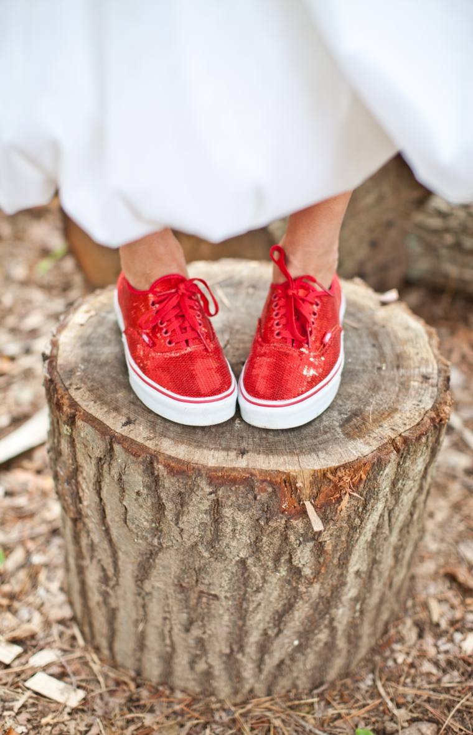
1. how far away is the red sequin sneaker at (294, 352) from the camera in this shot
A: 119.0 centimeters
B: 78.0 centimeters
B: 78.0 centimeters
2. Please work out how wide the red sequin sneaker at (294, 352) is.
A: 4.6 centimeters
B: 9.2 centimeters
B: 9.2 centimeters
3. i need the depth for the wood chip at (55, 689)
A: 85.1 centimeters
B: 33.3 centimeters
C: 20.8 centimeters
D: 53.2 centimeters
A: 85.1 centimeters
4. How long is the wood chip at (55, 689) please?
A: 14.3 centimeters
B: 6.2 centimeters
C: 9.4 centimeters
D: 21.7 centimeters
B: 6.2 centimeters
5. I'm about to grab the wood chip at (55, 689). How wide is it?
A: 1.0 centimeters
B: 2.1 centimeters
B: 2.1 centimeters
